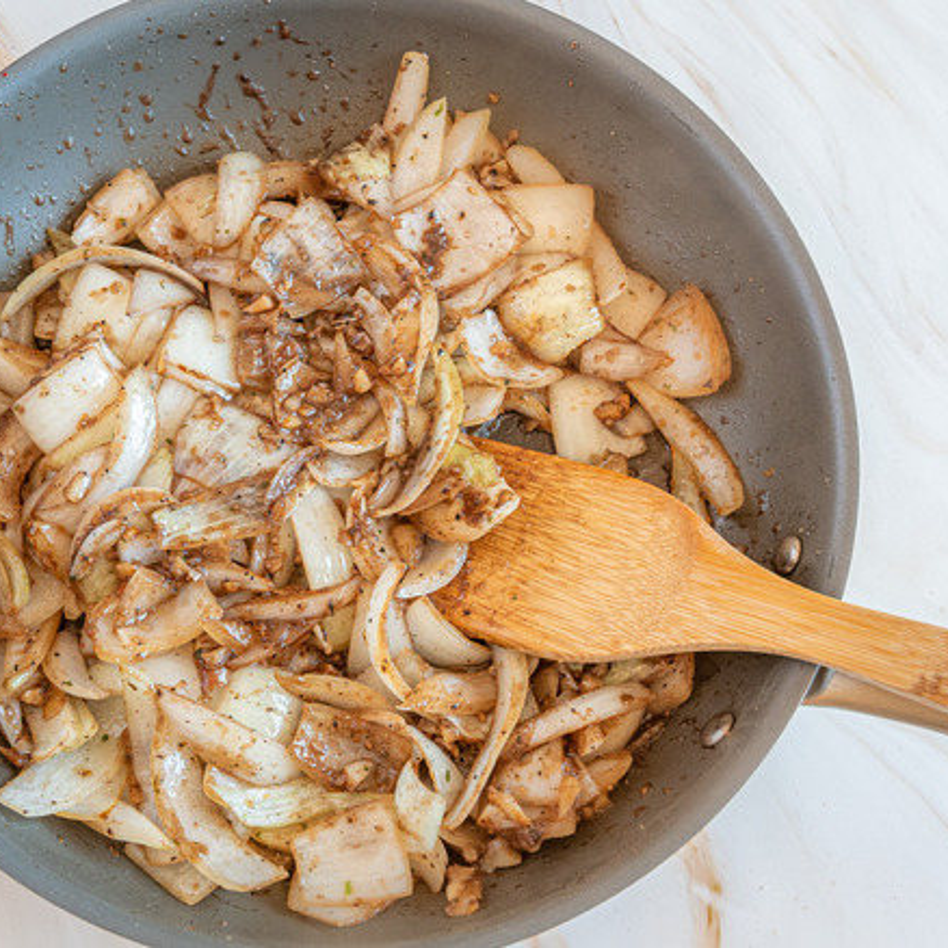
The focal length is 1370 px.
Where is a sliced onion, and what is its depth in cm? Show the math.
Location: (87, 258)
Edges: (7, 297), (187, 271)
Size in pixels = √((187 − 7)² + (297 − 271)²) = 182 px
True size ≈ 5.4 cm
Distance = focal length × true size / size in pixels = 1370 × 5.4 / 182 = 40.6 cm
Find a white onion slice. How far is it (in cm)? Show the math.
Location: (494, 730)
Edges: (455, 825), (520, 652)
Size in pixels = √((520 − 455)² + (825 − 652)²) = 185 px
True size ≈ 5.2 cm
Distance = focal length × true size / size in pixels = 1370 × 5.2 / 185 = 38.5 cm
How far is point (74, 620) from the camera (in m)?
0.405
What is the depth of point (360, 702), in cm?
39.5
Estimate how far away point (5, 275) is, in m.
0.419
